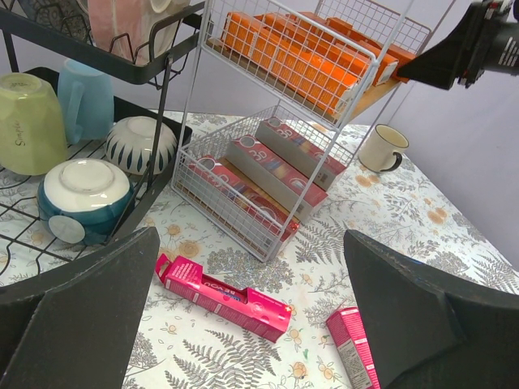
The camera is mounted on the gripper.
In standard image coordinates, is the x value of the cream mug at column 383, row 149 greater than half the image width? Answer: yes
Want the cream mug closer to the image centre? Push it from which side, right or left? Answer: right
